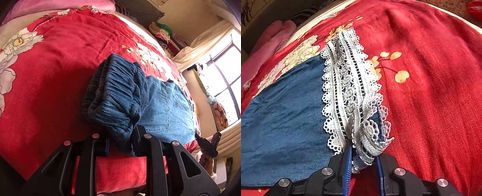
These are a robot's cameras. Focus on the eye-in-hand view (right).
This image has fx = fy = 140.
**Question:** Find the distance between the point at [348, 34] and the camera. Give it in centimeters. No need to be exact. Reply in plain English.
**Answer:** The range from the camera to the point at [348, 34] is 20 cm.

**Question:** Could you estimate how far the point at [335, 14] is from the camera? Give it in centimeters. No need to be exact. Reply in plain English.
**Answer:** In this image, the depth of the point at [335, 14] is roughly 56 cm.

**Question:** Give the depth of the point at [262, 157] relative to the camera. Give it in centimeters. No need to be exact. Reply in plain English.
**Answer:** From where the picture was taken, the point at [262, 157] is about 15 cm away.

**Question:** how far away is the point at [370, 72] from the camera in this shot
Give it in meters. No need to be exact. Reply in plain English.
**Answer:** Along the camera's viewing axis, the point at [370, 72] is 0.16 m out.

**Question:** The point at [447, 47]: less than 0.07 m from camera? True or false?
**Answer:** False

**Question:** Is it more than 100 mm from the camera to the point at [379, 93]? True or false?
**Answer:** True

